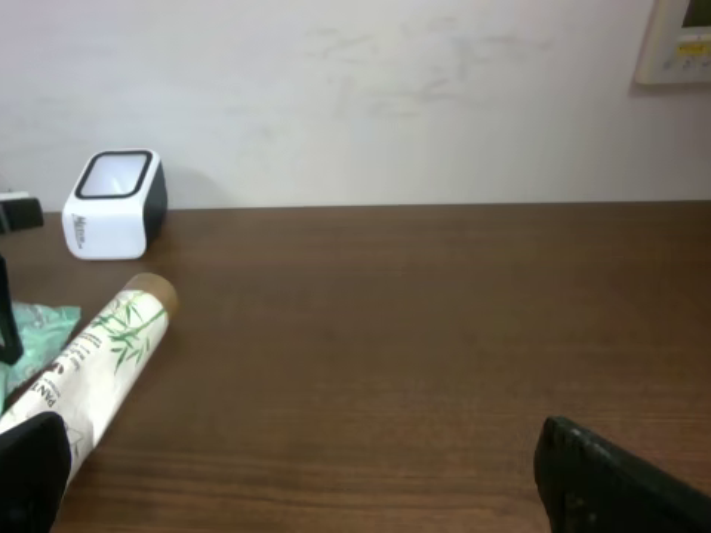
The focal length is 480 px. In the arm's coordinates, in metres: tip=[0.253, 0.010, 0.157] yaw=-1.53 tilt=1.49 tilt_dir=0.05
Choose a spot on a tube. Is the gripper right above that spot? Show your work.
Tube: at (97, 363)
Going straight down, the gripper lands: below the picture
Error right in the picture ≈ -0.130 m
Error up in the picture ≈ 0.156 m
Picture right, in the arm's axes = (cos(yaw), sin(yaw)) = (cos(-1.53), sin(-1.53)) = (0.041, -0.999)
Picture up, in the arm's axes = (-sin(yaw), cos(yaw)) = (0.999, 0.041)
Move = error right × picture right + error up × picture up = -0.130 × (0.041, -0.999) + 0.156 × (0.999, 0.041) = (0.151, 0.136) m
Goal = tip + move = (0.253, 0.010) + (0.151, 0.136) = (0.404, 0.146) m
Length of the move = √(0.151² + 0.136²) = 0.203 m
Lined up (within 0.02 m)? 0.203 ≥ 0.02, so no
